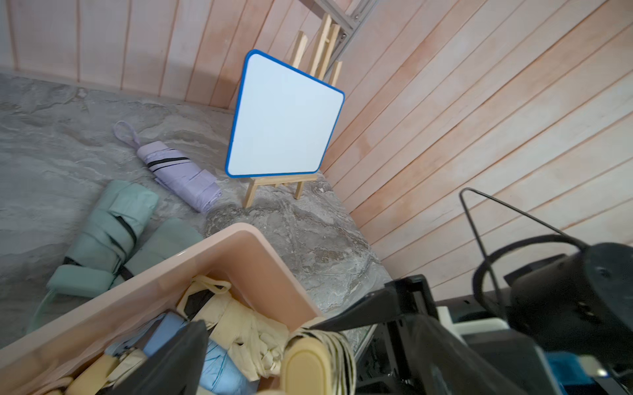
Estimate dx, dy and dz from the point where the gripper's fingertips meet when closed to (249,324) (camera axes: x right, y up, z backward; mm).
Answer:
(-84, -106, -208)

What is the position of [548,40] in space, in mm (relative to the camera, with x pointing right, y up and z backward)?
(554, 354, -517)

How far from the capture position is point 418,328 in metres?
0.093

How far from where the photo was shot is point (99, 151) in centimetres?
38.5

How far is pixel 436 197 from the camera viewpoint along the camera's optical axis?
69.6 cm

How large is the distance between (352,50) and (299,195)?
513 millimetres

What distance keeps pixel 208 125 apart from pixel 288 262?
0.403 meters

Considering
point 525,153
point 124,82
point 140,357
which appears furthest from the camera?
point 525,153

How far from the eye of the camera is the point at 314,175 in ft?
2.050

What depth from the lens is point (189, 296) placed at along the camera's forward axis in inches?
11.64

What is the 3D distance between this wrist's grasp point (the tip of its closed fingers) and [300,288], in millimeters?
222

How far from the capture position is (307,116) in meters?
0.498

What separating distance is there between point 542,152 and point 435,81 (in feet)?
1.051

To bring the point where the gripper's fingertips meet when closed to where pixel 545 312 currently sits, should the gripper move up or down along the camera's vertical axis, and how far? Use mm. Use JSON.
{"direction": "down", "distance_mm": 20}

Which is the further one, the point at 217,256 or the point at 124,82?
the point at 124,82

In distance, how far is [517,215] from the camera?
0.595 meters

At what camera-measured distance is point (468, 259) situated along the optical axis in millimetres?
675

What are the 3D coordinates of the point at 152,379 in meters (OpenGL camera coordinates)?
(-0.046, -0.048, -0.064)

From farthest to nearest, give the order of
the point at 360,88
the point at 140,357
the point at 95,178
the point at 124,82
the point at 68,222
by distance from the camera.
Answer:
the point at 360,88 > the point at 124,82 > the point at 95,178 > the point at 68,222 > the point at 140,357

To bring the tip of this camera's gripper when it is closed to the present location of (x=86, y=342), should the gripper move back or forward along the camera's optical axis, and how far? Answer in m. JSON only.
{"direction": "forward", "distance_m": 0.106}

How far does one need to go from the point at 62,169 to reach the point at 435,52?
34.33 inches

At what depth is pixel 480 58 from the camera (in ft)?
1.925

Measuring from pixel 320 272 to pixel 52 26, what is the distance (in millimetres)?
666

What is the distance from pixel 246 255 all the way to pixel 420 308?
0.243 metres

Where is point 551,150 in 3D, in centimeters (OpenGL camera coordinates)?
(58.9, 11.9, -54.2)

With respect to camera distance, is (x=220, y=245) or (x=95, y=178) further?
(x=95, y=178)

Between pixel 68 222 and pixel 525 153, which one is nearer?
pixel 68 222
